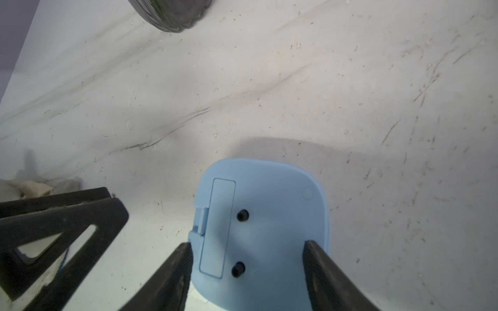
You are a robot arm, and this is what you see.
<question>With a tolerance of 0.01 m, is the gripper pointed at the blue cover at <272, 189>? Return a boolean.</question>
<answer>False</answer>
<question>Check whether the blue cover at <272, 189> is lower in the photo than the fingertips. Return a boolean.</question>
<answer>False</answer>
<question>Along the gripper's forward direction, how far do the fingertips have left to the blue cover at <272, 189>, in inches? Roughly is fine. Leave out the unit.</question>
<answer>1</answer>
